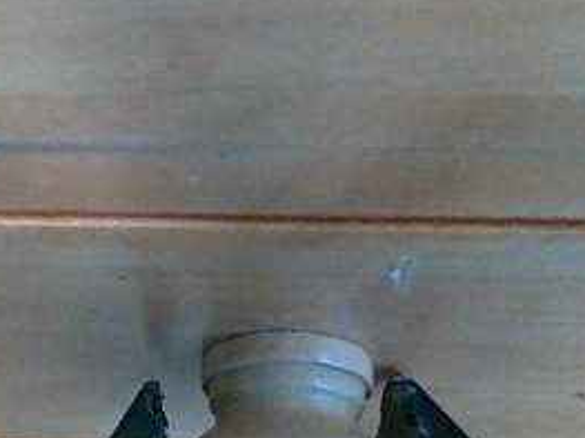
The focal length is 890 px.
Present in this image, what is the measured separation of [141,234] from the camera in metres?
0.071

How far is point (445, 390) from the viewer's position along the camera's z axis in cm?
10.1

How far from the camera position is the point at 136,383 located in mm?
100

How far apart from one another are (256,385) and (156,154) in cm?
3.1

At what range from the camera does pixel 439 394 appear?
0.103 meters

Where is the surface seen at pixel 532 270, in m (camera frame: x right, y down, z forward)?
(0.020, 0.004, 0.076)

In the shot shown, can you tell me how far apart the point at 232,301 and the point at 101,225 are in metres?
0.017

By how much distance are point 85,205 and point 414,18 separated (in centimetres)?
2.9

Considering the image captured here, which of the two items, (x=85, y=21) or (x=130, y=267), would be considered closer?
(x=85, y=21)

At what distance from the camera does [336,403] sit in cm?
8.8

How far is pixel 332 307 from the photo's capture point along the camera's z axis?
0.083 metres

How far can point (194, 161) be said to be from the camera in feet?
0.207

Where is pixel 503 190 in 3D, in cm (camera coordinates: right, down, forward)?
(1.5, -0.2, 6.6)

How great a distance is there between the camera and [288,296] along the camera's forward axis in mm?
81

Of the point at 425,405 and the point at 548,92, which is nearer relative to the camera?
the point at 548,92

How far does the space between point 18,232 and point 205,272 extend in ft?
0.054

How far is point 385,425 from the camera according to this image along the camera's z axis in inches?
3.67

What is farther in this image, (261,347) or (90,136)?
(261,347)

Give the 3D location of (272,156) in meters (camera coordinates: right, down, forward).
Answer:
(-0.002, -0.004, 0.063)
